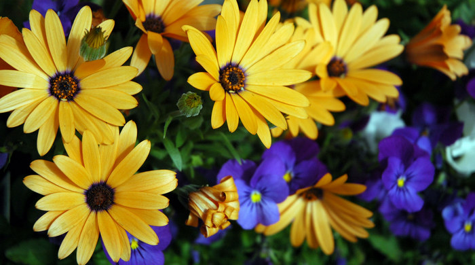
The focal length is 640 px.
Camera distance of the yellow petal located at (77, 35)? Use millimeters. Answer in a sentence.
The yellow petal located at (77, 35) is at a depth of 251 mm.

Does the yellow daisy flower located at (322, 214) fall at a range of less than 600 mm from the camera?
yes

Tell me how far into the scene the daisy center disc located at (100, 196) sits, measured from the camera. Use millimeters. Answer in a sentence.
The distance from the camera to the daisy center disc located at (100, 196) is 258 mm.

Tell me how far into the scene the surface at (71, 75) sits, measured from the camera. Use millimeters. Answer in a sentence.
As far as I can tell, the surface at (71, 75) is 256 mm from the camera.

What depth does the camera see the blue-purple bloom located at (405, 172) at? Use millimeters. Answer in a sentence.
The range from the camera to the blue-purple bloom located at (405, 172) is 309 mm.

